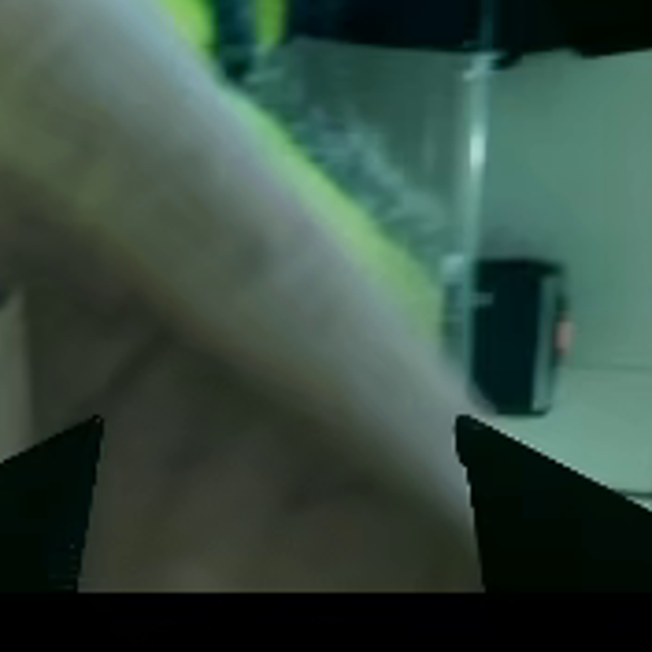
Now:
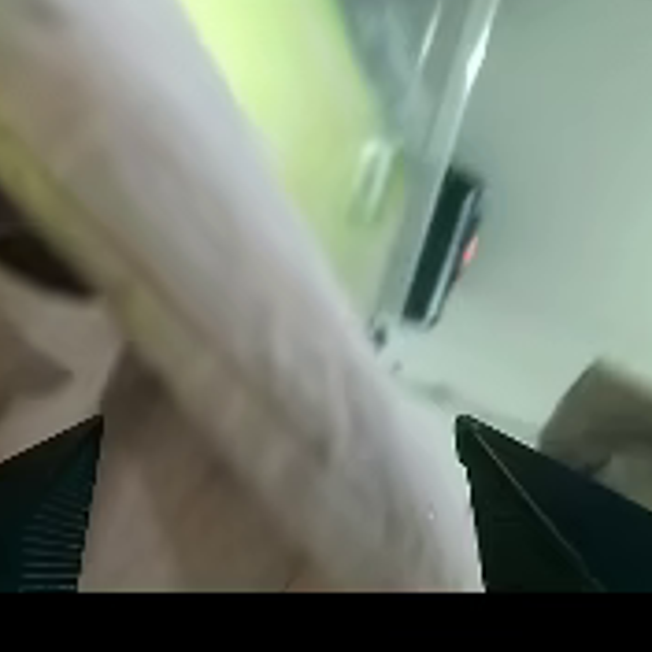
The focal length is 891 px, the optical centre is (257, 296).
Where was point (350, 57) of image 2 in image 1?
[321, 182]
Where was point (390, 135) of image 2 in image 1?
[393, 240]
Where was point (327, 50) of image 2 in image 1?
[294, 181]
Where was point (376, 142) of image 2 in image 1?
[377, 249]
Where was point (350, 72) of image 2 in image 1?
[325, 194]
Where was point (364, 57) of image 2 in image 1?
[338, 178]
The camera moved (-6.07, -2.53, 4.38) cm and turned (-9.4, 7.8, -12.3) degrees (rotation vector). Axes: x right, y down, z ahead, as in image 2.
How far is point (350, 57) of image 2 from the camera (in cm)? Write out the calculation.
In image 1: (321, 182)
Lens distortion: small
Without the rotation = (321, 182) rotated by (9.4, -7.8, 12.3) degrees = (240, 34)
Shift in x = 240 - 350 = -110 px
Pixels from centre = 240 - 257 = -17 px
Depth = (focal length · move right - pixels from centre · move ahead) / shift = (891 · (-6.07) - (-17) · 4.38) / (-110) = (-5408.37 - (-74.46)) / (-110) = -5333.91 / (-110) = 48.5 cm
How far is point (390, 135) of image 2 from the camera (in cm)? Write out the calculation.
In image 1: (393, 240)
Lens distortion: small
Without the rotation = (393, 240) rotated by (9.4, -7.8, 12.3) degrees = (298, 111)
Shift in x = 298 - 390 = -92 px
Pixels from centre = 298 - 257 = 41 px
Depth = (focal length · move right - pixels from centre · move ahead) / shift = (891 · (-6.07) - 41 · 4.38) / (-92) = (-5408.37 - 179.58) / (-92) = -5587.95 / (-92) = 60.7 cm
